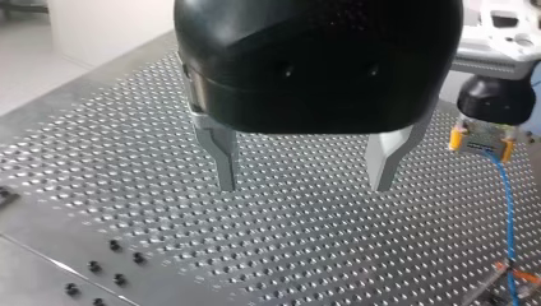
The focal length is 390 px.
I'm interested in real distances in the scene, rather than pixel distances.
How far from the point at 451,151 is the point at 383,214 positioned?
25.8 centimetres

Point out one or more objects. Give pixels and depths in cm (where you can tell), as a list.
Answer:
- connector [481, 144]: 43.5 cm
- small orange-tipped fixture [525, 274]: 28.4 cm
- blue cable [511, 211]

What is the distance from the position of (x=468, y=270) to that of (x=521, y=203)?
218 mm

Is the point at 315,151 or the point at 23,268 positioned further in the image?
the point at 315,151

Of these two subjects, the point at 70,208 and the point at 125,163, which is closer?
the point at 70,208

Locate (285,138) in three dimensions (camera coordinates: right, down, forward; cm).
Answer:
(1.7, -4.3, 62.9)

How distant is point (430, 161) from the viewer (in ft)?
2.202

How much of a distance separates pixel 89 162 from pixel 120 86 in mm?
189

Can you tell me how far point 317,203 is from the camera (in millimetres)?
533

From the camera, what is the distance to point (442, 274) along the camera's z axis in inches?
19.01

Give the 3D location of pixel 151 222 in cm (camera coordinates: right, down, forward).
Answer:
(-14.3, 6.6, 44.8)

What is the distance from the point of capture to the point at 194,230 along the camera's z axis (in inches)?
17.79

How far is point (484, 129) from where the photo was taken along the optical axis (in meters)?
0.427

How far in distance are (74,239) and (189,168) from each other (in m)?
0.167

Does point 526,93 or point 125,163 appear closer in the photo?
point 526,93

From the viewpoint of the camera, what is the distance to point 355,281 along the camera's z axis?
44.7 centimetres

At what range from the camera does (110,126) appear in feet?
1.825

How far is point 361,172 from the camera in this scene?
606 millimetres
